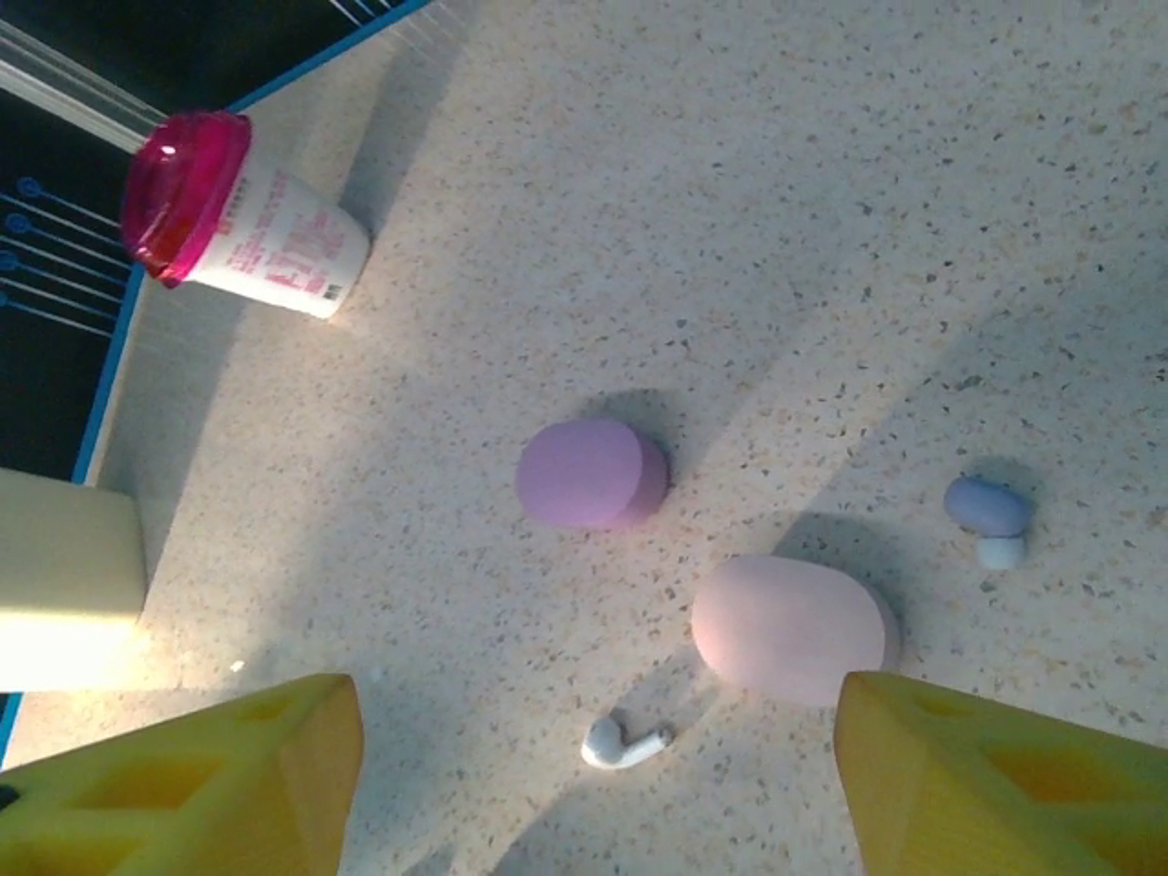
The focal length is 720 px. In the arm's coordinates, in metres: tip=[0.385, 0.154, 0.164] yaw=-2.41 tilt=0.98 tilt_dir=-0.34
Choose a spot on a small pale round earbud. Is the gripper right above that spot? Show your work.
Small pale round earbud: pixel (606, 752)
Spot straight below the gripper: (893, 709)
Offset right in the picture ≈ -0.095 m
Offset up in the picture ≈ -0.013 m
Picture right, in the arm's axes = (cos(yaw), sin(yaw)) = (cos(-2.41), sin(-2.41)) = (-0.744, -0.668)
Picture up, in the arm's axes = (-sin(yaw), cos(yaw)) = (0.668, -0.744)
Move = offset right × picture right + offset up × picture up = -0.095 × (-0.744, -0.668) + (-0.013) × (0.668, -0.744) = (0.062, 0.073) m
Goal = tip + move = (0.385, 0.154) + (0.062, 0.073) = (0.447, 0.227) m
Distance to move = √(0.062² + 0.073²) = 0.096 m
Lined up (within 0.02 m)? 0.096 ≥ 0.02, so no
